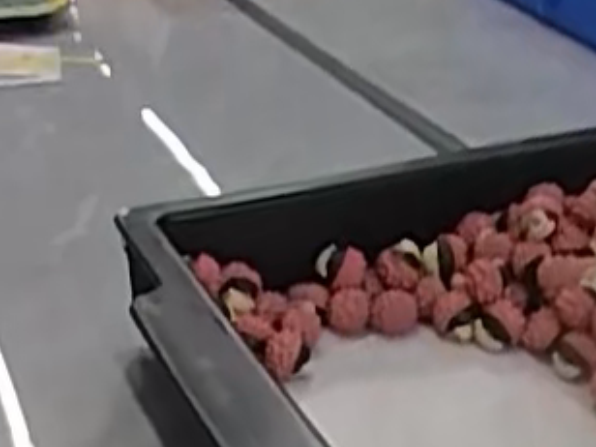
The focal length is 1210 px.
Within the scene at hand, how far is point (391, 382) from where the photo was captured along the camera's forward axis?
1.625 ft

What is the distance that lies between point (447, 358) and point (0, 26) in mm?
620

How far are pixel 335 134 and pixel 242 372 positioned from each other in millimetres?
553

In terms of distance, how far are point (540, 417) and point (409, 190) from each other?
126 millimetres

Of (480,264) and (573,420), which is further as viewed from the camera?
(480,264)

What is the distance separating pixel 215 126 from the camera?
2.976ft

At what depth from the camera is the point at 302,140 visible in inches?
37.16

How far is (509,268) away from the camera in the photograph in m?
0.54

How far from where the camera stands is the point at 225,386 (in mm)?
396

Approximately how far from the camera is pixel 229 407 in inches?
15.34

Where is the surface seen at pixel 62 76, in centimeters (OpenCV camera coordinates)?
(-17.6, -11.0, 92.7)

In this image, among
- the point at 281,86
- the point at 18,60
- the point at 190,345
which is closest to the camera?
the point at 190,345

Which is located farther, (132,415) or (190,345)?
(132,415)

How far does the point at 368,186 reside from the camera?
53.7cm

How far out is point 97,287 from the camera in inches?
25.56

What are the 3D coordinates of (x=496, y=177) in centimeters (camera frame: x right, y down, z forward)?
(9.5, -2.2, 58.0)

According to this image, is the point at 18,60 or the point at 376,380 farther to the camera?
the point at 18,60

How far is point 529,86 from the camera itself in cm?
93.8

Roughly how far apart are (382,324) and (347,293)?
0.02 metres

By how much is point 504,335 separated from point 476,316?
0.58 inches

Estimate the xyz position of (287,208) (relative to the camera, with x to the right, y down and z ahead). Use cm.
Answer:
(-0.4, -0.7, 52.5)

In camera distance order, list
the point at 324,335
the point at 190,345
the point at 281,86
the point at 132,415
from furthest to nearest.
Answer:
the point at 281,86
the point at 324,335
the point at 132,415
the point at 190,345

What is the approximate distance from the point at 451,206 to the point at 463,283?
4.5 centimetres
